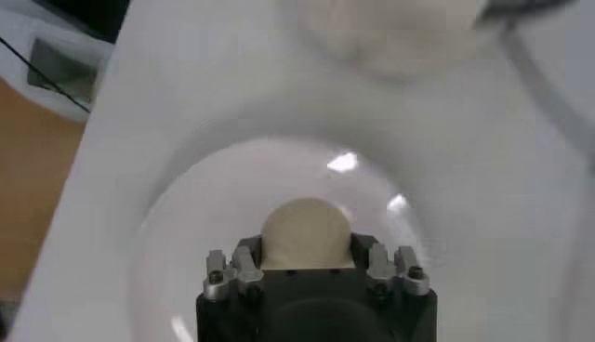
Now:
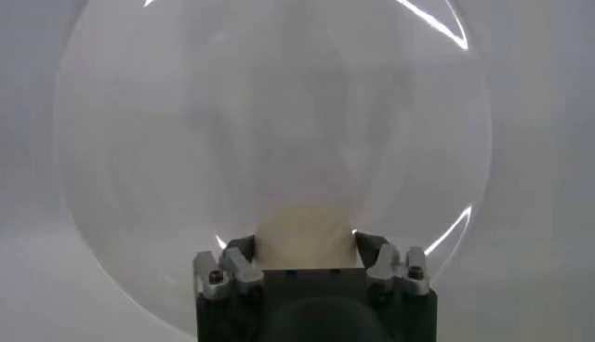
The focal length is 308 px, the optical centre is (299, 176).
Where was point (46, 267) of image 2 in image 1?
[82, 315]
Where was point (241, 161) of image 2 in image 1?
hidden
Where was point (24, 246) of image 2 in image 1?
[74, 295]
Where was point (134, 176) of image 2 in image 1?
[173, 278]
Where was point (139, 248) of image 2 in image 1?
[155, 330]
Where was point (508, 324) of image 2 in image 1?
out of view
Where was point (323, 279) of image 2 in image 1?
on the gripper
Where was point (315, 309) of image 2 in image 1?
on the gripper
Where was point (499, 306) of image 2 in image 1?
out of view
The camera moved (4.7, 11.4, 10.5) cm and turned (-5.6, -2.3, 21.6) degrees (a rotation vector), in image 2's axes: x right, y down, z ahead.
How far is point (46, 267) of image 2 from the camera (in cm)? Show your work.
In image 1: (82, 315)
Lens distortion: small
Corrected for the turn = (82, 315) rotated by (5.6, 2.3, -21.6) degrees = (165, 340)
Shift in x = 165 - 46 = 119 px
Pixels from centre = 165 - 299 = -134 px
Depth = (focal length * move right - pixels from centre * move ahead) / shift = (308 * 4.7 - (-134) * 10.5) / 119 = (1447.6 - (-1407)) / 119 = 2854.6 / 119 = 24.0 cm
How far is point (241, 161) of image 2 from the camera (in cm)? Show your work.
In image 1: hidden, so can't triangulate
Depth ~ 23.7 cm
